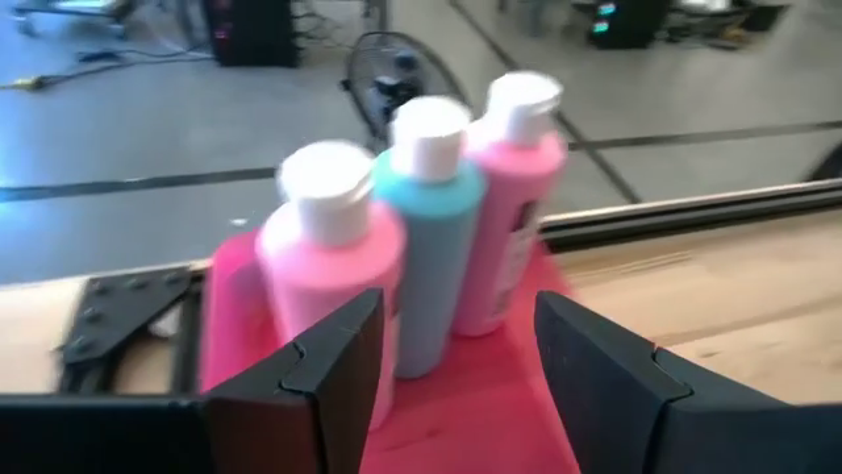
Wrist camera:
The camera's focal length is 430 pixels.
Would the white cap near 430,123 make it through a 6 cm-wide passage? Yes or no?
yes

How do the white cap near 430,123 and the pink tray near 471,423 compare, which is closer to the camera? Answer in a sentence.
The closer one is the white cap.

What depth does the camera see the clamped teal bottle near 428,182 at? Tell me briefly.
Roughly 16.6 cm.

